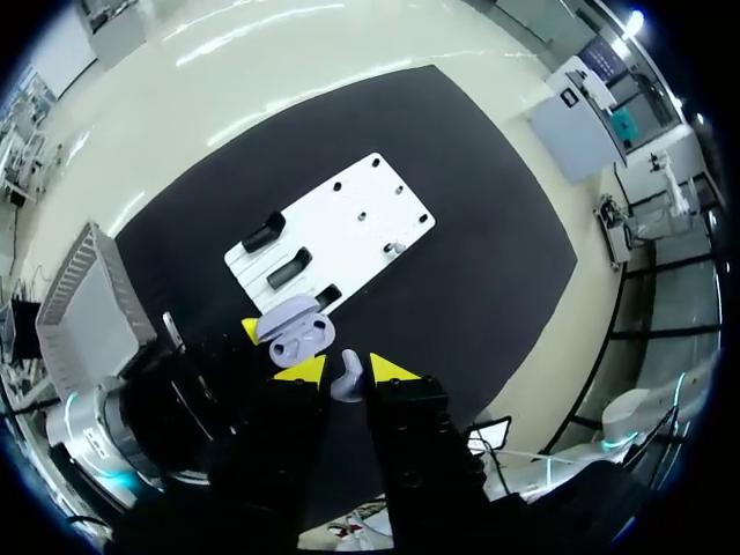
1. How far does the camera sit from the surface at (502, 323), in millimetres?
Maybe 387 mm.
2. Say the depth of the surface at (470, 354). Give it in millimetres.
Approximately 366 mm.
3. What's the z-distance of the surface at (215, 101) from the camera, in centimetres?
Maybe 34.8 cm.
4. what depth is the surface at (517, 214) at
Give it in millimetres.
Roughly 433 mm from the viewpoint.
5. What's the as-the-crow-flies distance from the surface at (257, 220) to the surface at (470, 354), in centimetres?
Roughly 40.4 cm.
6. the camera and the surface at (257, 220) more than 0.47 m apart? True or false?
false
